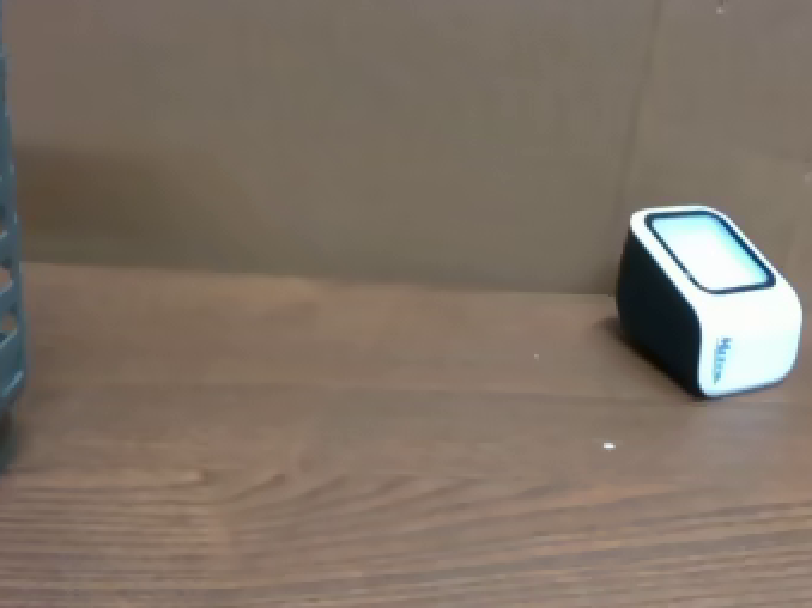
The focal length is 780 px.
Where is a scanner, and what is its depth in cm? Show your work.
Position in the image: (710, 331)
Edges: (630, 230), (779, 379)
Apparent span = √((779 − 630)² + (379 − 230)²) = 211 px
Physical span ≈ 14.2 cm
Distance from the camera = focal length × physical span / apparent span = 780 × 14.2 / 211 = 52.5 cm
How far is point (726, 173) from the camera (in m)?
0.605
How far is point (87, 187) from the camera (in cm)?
57.8
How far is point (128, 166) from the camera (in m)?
0.573
